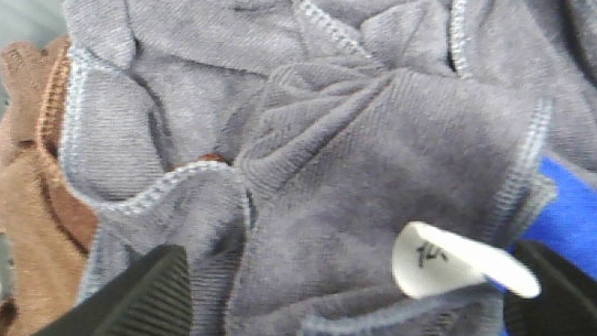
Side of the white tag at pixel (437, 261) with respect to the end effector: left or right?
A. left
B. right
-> B. right
